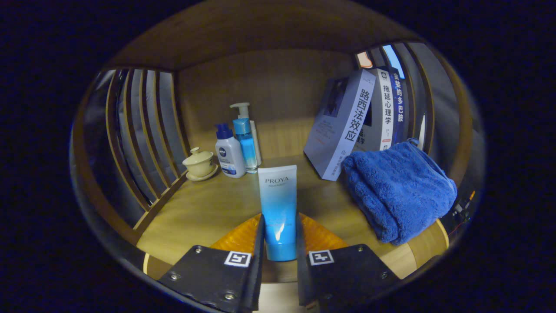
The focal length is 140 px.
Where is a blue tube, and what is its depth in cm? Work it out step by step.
Location: (278, 208)
Opposite edges: (263, 215), (296, 212)
Apparent size = √((296 - 263)² + (215 - 212)²) = 33 px
Physical size ≈ 3.3 cm
Depth = focal length × physical size / apparent size = 140 × 3.3 / 33 = 14.0 cm
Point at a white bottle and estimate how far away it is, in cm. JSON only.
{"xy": [229, 156], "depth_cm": 28.8}
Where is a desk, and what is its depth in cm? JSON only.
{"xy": [204, 213], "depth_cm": 20.3}
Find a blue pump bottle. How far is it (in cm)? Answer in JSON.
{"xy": [244, 141], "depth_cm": 30.2}
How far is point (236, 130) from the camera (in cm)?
28.6
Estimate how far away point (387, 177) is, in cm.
14.3
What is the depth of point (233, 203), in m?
0.228
